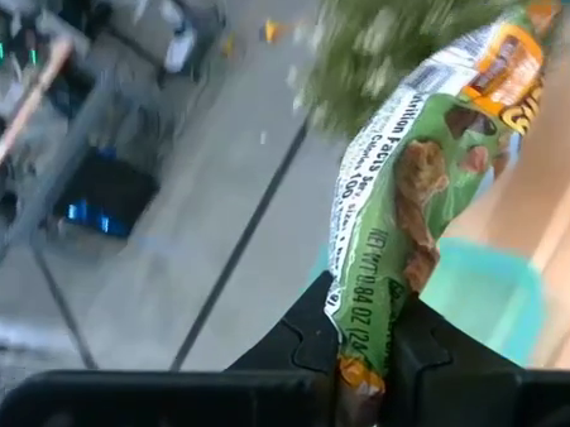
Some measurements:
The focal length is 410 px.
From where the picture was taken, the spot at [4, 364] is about 283.3 centimeters away.
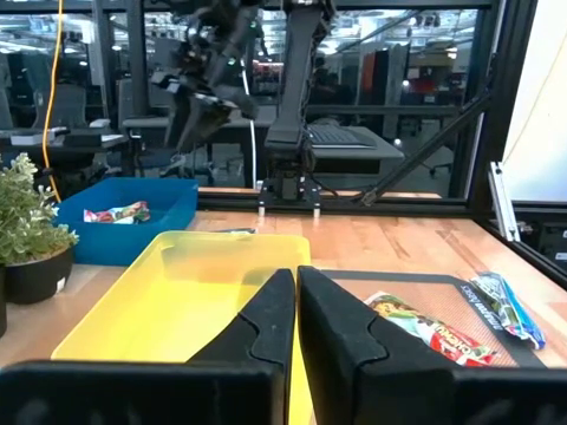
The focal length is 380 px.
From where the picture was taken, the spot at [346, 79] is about 294.5 centimeters away.
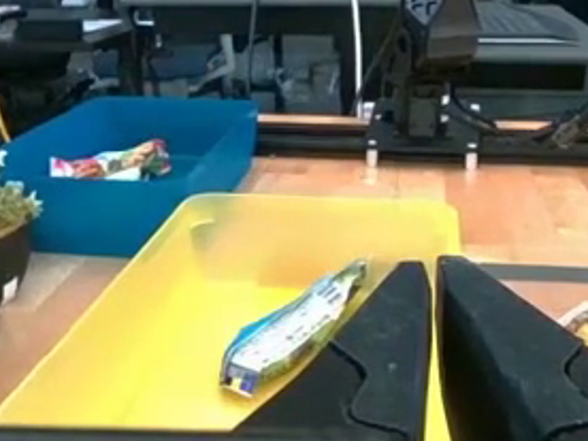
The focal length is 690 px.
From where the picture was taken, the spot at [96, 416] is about 35.7 centimeters away.
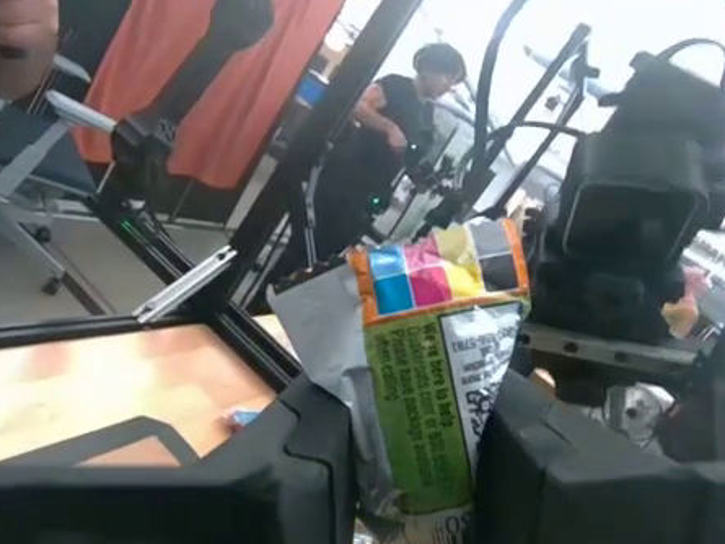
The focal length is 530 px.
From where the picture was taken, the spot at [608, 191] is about 20.6 centimeters away.
